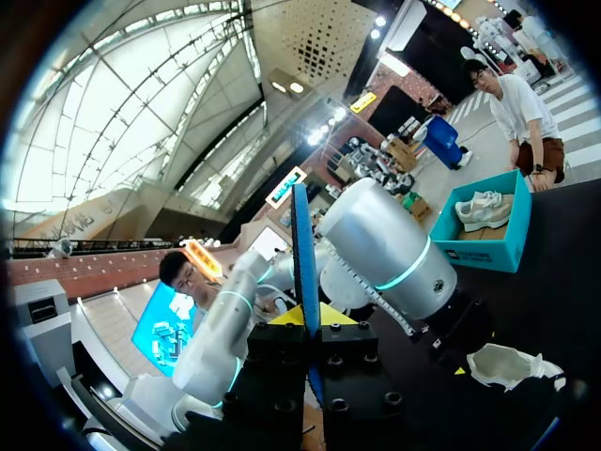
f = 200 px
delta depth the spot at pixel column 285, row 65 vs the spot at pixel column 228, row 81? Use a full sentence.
From the viewpoint, the spot at pixel column 285, row 65 is farther than the spot at pixel column 228, row 81 by approximately 1.00 meters.
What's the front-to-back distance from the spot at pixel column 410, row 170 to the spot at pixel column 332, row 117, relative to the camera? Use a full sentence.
How much farther the spot at pixel column 332, row 117 is than the spot at pixel column 410, row 170 from the camera: 1.39 meters.
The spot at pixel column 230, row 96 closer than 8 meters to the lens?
Yes
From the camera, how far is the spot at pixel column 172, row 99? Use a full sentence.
The distance from the camera to the spot at pixel column 172, row 99 is 2.87 meters.
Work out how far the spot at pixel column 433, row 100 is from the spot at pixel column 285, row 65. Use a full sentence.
distance from the spot at pixel column 433, row 100 to the spot at pixel column 285, row 65 is roughly 5.23 meters
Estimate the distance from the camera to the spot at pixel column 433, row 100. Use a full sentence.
Relative to the camera, the spot at pixel column 433, row 100 sits at a depth of 4.78 meters.
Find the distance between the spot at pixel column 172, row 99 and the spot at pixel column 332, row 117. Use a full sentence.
Taking depth into account, the spot at pixel column 172, row 99 and the spot at pixel column 332, row 117 are 5.19 meters apart.
